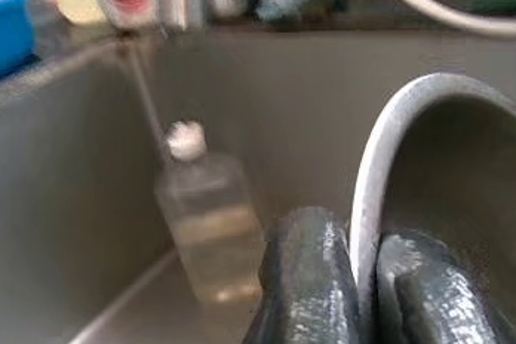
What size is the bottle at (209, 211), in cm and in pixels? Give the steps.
Actual span ~ 16.7 cm
Edge pixels: (180, 124), (239, 300)
Span in the image = sqrt((239 - 180)**2 + (300 - 124)**2) = 186 px
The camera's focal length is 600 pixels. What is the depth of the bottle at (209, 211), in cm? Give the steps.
Distance from the camera = focal length * actual span / span in the image = 600 * 16.7 / 186 = 53.9 cm
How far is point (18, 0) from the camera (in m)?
0.459
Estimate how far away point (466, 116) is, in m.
0.157
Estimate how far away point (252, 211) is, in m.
0.512
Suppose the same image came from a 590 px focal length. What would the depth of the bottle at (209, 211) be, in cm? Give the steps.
Distance from the camera = focal length * actual span / span in the image = 590 * 16.7 / 186 = 53.0 cm
